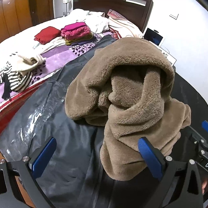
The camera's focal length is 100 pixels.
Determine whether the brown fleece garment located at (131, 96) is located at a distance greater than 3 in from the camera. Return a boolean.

true

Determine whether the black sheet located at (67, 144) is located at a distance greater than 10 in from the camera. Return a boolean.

false

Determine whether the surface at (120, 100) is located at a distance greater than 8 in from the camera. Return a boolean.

false

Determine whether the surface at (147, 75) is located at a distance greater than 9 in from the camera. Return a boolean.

false

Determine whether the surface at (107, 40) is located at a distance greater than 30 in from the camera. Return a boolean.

false

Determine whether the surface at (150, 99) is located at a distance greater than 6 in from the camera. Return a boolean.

false

